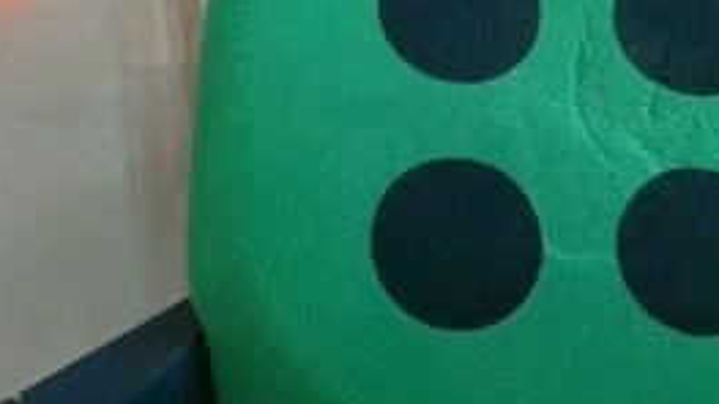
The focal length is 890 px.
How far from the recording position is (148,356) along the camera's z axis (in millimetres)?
86

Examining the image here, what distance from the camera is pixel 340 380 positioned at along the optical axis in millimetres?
88

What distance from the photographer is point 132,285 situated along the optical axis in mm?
170

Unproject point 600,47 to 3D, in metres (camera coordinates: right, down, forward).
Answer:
(0.025, -0.016, 0.090)

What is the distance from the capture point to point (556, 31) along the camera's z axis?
0.091 meters

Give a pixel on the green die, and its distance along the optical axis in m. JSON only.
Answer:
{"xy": [542, 184], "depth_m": 0.089}

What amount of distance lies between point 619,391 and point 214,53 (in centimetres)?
5.4

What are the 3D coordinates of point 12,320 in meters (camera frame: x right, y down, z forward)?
(-0.062, 0.021, 0.170)

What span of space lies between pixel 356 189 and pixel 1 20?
12.1 cm

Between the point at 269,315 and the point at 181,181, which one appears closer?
the point at 269,315

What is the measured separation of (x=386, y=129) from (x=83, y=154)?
101 millimetres

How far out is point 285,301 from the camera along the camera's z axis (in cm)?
8.9

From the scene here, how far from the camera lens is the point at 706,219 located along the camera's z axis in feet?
0.285

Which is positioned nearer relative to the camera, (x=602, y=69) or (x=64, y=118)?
(x=602, y=69)

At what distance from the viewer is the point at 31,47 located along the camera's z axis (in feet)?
0.595

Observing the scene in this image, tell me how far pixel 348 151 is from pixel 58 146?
102 mm

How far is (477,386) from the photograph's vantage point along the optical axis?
8.7 centimetres
